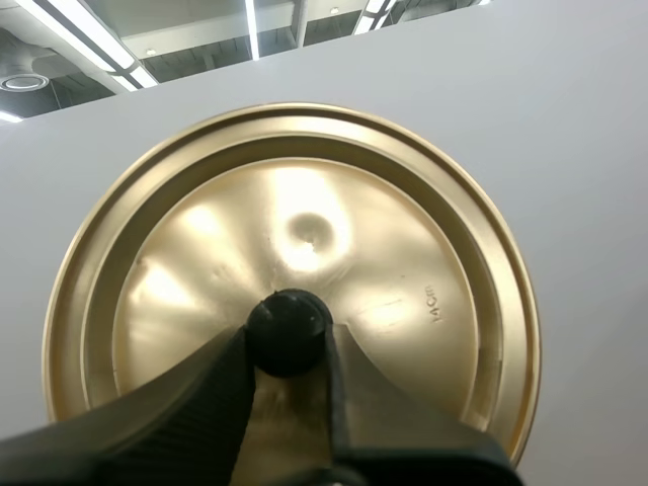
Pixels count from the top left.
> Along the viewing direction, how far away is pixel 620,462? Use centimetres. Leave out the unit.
38.2
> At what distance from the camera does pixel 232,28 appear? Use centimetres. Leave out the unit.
287.7
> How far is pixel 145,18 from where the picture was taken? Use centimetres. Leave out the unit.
239.1
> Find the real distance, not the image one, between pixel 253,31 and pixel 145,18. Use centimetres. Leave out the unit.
85.9
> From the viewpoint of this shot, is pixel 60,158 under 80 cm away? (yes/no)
yes
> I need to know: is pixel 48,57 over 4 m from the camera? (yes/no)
no
